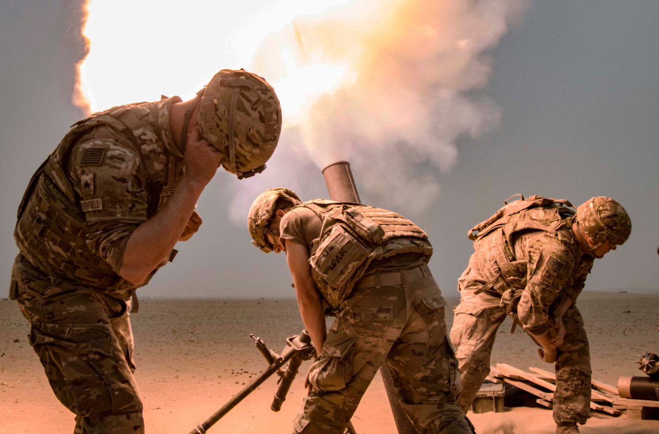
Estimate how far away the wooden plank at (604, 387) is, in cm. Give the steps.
Edges: (591, 382), (618, 392)
True span ≈ 31.8 cm
Span in the image = √((618 - 591)² + (392 - 382)²) = 29 px
Focal length ≈ 510 px
Depth = focal length × true span / span in the image = 510 × 31.8 / 29 = 559.2 cm
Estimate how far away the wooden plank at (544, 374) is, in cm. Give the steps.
Edges: (528, 367), (555, 378)
True span ≈ 33.5 cm
Span in the image = √((555 - 528)² + (378 - 367)²) = 29 px
Depth = focal length × true span / span in the image = 510 × 33.5 / 29 = 589.1 cm
